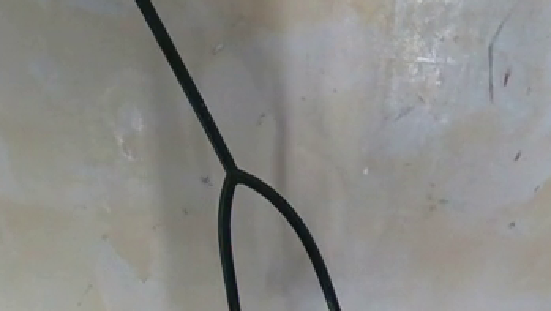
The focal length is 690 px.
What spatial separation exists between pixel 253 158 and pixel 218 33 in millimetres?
28

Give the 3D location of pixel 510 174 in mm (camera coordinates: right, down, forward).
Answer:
(55, 4, 156)

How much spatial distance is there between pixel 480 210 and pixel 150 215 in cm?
7.7

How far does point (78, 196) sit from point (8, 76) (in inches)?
1.14

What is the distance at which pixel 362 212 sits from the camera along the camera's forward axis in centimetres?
15.9

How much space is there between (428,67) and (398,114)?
0.012 metres

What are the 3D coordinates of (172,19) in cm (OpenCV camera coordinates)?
(-2.0, -2.6, 14.1)

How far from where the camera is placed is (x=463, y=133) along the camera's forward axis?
15.2cm

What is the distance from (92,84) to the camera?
145 millimetres

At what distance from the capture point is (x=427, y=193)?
0.516ft

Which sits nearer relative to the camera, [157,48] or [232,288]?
[157,48]

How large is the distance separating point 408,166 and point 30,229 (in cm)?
8.7

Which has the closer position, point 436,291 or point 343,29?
point 343,29

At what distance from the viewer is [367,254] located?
0.534 ft

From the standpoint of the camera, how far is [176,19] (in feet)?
0.463

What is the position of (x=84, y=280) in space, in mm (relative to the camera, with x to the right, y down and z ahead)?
(-45, 30, 162)

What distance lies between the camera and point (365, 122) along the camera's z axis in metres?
0.150

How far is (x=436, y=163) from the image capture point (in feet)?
0.508

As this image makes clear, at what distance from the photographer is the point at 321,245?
161 millimetres

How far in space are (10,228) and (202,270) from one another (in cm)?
4.4
